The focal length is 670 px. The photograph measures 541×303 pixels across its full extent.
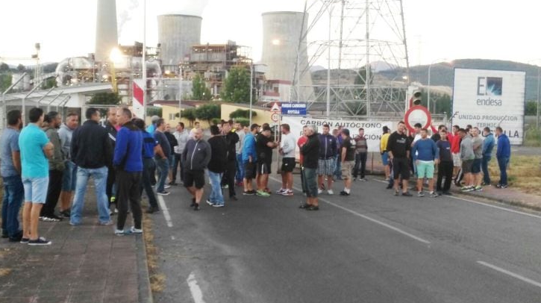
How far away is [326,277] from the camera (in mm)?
8043

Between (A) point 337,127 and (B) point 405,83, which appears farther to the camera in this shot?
(B) point 405,83

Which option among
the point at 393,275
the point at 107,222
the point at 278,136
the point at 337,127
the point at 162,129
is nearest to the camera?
the point at 393,275

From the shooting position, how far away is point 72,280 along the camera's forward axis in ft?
23.5

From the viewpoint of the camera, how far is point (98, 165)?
1064 cm

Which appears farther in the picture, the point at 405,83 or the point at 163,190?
the point at 405,83

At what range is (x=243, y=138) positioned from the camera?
63.5 ft

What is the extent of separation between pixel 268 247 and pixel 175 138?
10303 millimetres

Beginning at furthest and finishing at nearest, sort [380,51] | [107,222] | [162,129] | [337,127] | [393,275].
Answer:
[380,51], [337,127], [162,129], [107,222], [393,275]

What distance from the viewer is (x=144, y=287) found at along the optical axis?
701 cm

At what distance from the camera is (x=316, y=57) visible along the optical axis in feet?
143

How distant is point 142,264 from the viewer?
26.7ft

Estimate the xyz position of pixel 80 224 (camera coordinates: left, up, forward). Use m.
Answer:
(3.13, -1.20, 10.98)

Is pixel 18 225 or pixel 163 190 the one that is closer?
pixel 18 225

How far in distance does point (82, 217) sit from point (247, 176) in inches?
246

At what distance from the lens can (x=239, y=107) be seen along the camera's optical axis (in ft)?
222

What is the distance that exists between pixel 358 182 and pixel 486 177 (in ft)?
13.1

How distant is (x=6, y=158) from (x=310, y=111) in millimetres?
47766

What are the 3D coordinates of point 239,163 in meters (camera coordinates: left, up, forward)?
(0.92, -0.36, 19.61)

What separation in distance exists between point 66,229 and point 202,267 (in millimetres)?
3001

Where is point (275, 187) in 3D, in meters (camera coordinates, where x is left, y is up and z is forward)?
(-0.15, -1.05, 19.44)

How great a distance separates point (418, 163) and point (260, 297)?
11.6 metres

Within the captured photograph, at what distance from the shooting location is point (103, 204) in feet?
35.6
